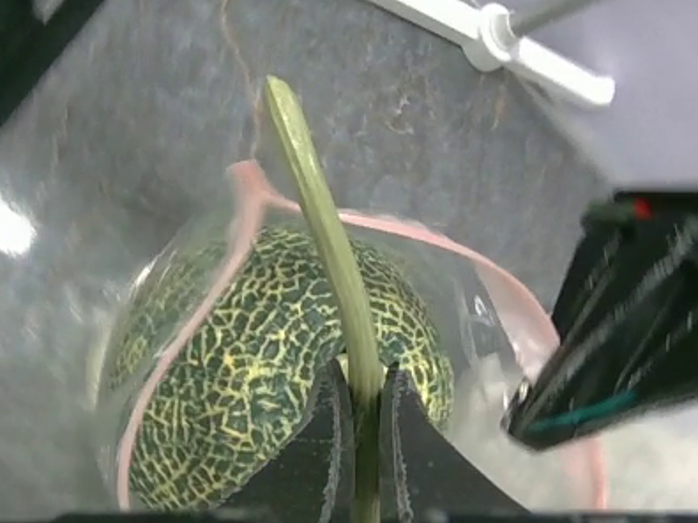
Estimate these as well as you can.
Please verify whether the lens is less than 330 millimetres from the point at 121,27. Write 1 for yes and 0 for no.
=> 0
Seen from the camera, which is farther off, the point at 89,294 or the thin pale-green strip at 322,209?
=> The point at 89,294.
Say how far the point at 361,204 is from the thin pale-green strip at 322,209.
=> Approximately 449 millimetres.
Let me know the depth of the point at 329,140.
=> Approximately 557 millimetres.
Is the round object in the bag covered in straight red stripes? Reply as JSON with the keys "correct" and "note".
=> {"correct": false, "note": "The round object has a net-like pattern of yellowish lines on dark green, not straight red stripes."}
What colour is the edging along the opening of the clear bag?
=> Pink
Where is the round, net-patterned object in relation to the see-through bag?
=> Inside the bag
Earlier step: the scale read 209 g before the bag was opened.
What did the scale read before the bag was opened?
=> 209 g
